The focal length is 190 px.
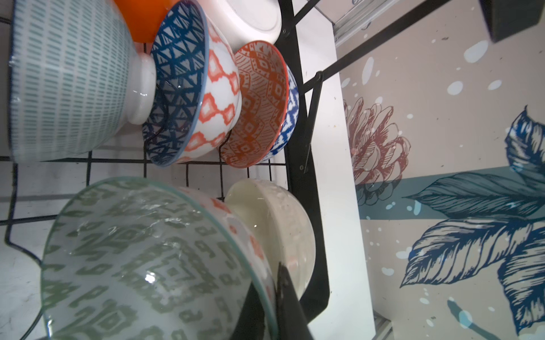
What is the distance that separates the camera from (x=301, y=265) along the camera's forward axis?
13.4cm

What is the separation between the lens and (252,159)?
18.1 cm

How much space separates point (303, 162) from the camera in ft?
0.821

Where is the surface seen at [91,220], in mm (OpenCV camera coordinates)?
(-87, 24, 92)

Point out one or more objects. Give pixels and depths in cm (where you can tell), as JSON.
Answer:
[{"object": "cream bowl", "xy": [274, 224], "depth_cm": 13.4}, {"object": "teal-striped bowl", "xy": [67, 82], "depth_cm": 8.5}, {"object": "white bowl", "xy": [247, 20], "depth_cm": 20.5}, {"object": "pale teal patterned bowl", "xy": [141, 258]}, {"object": "blue-and-orange patterned bowl", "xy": [192, 88]}, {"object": "orange bowl", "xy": [144, 17], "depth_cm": 15.4}]

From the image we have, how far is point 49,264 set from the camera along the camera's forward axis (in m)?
0.090

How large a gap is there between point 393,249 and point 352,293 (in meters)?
0.156

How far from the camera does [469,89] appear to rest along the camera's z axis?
35.6 centimetres

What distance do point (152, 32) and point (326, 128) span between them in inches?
12.98

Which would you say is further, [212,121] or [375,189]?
[375,189]

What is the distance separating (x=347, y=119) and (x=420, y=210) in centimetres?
27.6

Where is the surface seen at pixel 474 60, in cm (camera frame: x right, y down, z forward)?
(37.3, -18.4, 35.1)

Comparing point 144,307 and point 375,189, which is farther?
point 375,189

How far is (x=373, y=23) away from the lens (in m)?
0.508

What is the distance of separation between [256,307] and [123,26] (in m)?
0.147

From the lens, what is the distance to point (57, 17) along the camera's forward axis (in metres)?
0.077

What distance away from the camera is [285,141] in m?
0.180

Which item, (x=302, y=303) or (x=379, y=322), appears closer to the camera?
(x=302, y=303)
